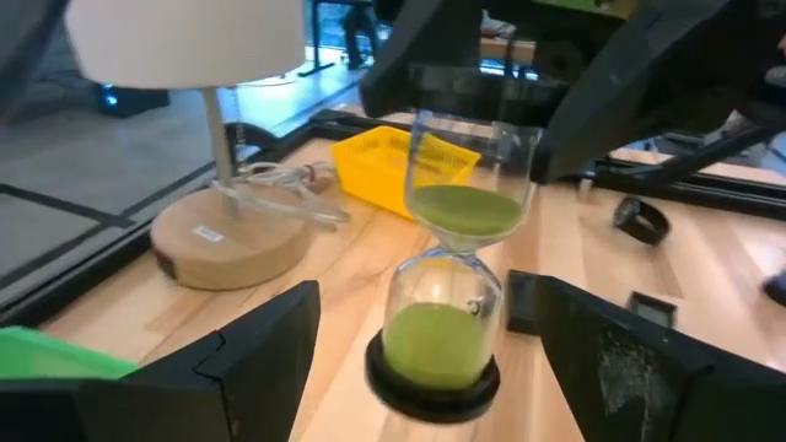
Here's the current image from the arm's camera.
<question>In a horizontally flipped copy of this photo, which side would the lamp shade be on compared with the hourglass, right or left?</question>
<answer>right</answer>
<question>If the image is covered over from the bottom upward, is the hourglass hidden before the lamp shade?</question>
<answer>yes</answer>
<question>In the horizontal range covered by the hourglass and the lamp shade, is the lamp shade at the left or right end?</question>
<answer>left</answer>
